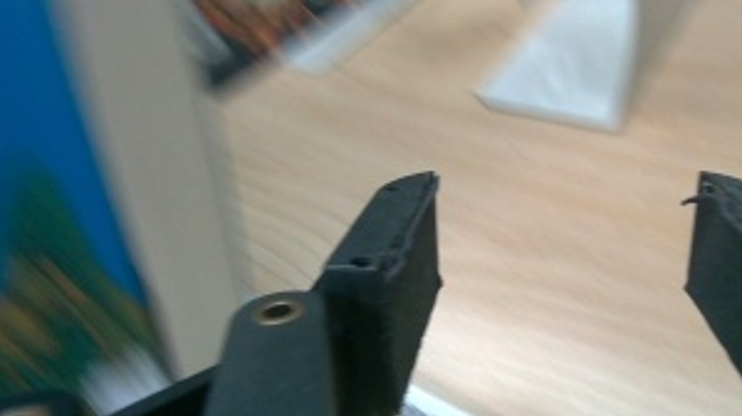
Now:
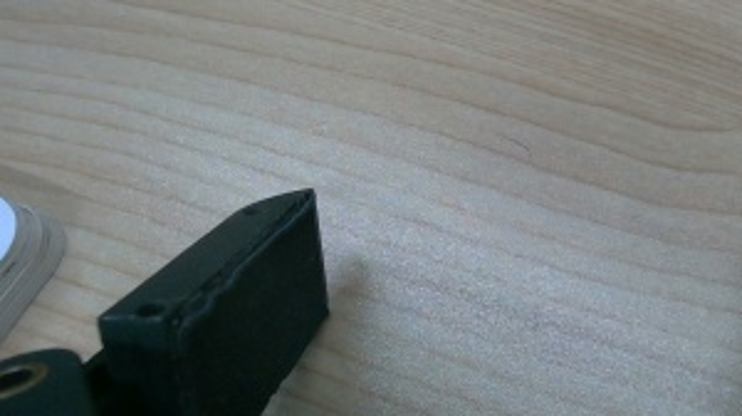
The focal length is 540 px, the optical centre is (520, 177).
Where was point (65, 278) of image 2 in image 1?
out of view
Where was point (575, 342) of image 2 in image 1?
out of view
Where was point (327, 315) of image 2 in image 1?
on the gripper
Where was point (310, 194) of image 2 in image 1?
on the gripper
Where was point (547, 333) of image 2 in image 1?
out of view
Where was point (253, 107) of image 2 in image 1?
[653, 385]
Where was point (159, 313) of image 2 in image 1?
on the gripper
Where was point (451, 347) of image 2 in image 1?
out of view
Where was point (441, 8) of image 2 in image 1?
out of view
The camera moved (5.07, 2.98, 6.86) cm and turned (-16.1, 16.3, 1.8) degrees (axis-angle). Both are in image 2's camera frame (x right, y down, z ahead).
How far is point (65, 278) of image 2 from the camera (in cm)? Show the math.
Same point in image 1: out of view, so can't triangulate
Depth ~ 10.0 cm
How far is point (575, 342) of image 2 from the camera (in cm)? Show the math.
Same point in image 1: out of view, so can't triangulate
Depth ~ 9.4 cm
